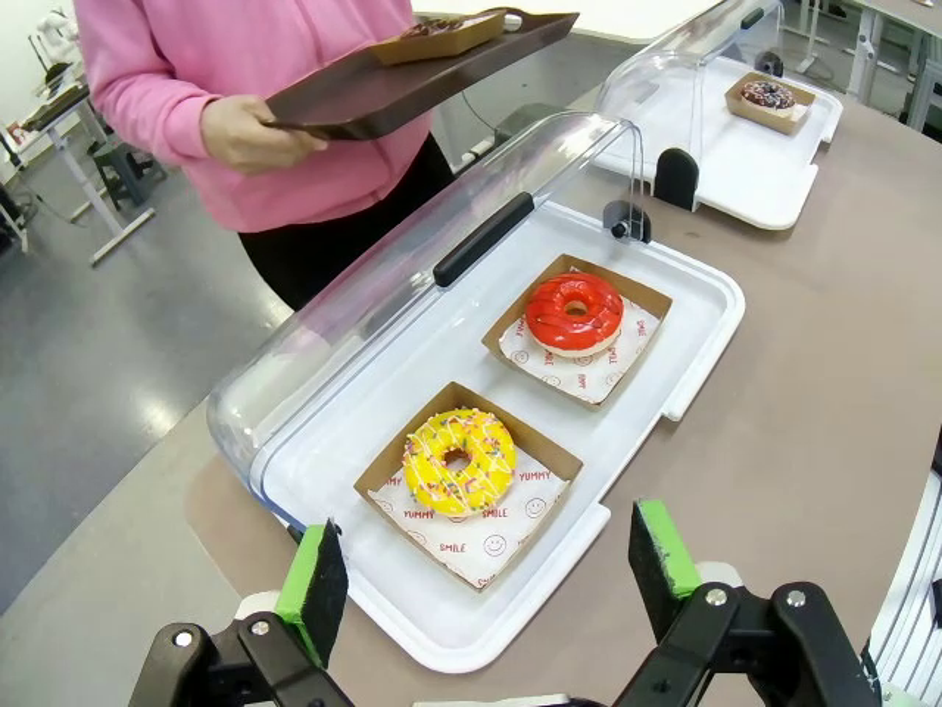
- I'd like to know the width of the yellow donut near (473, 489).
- It measures about 9.1 centimetres.
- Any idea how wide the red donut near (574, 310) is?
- Looks like 9.0 centimetres.
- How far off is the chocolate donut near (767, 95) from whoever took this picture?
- About 68.3 centimetres.
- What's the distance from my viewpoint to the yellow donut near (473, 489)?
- Estimated at 41.2 centimetres.
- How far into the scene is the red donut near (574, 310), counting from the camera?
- Its depth is about 50.2 centimetres.
